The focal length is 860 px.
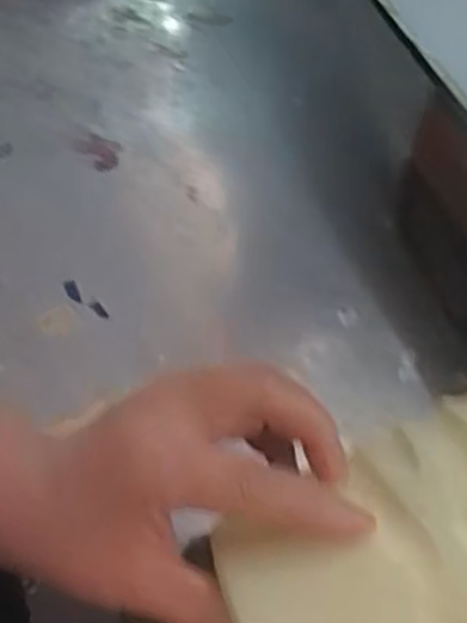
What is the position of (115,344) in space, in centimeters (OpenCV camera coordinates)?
(-7.0, 1.9, 50.7)

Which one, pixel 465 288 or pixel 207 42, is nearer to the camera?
pixel 465 288

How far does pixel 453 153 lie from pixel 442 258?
61 mm

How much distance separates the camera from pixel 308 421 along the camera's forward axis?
323mm

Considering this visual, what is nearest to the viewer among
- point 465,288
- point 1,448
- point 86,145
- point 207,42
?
point 1,448

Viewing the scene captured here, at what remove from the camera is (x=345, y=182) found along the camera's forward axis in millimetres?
602

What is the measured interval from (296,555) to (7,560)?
11.3cm

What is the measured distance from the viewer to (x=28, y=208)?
0.56 m

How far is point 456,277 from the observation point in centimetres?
49.8

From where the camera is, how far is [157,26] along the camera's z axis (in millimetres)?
667

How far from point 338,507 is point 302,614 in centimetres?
3.9

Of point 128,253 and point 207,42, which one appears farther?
point 207,42

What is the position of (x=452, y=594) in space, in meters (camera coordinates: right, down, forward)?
(0.074, 0.096, 0.297)

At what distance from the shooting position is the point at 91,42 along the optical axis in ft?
2.13

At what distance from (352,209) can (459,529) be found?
1.065 feet

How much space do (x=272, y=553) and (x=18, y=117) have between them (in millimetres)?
404

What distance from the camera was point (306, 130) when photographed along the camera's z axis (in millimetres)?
611

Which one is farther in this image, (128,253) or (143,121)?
(143,121)

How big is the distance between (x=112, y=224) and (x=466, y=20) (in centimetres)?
25.8

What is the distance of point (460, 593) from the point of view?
0.973 ft

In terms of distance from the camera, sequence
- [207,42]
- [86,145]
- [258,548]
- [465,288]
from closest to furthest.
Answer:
[258,548] < [465,288] < [86,145] < [207,42]

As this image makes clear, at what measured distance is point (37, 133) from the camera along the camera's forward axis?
1.963ft

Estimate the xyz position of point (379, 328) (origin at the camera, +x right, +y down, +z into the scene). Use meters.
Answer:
(0.089, 0.010, 0.526)
